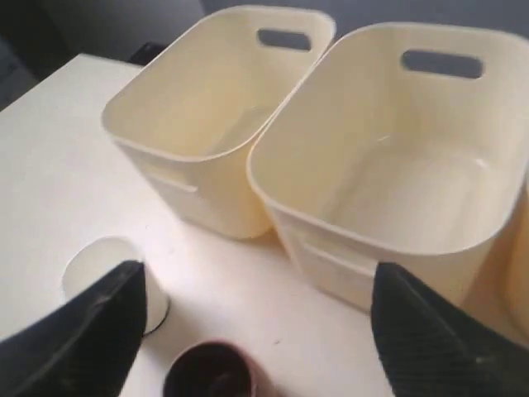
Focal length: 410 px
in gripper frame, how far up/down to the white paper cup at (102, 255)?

down by 4.9 inches

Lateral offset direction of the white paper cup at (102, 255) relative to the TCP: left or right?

left

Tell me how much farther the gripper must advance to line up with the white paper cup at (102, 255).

about 9.1 inches

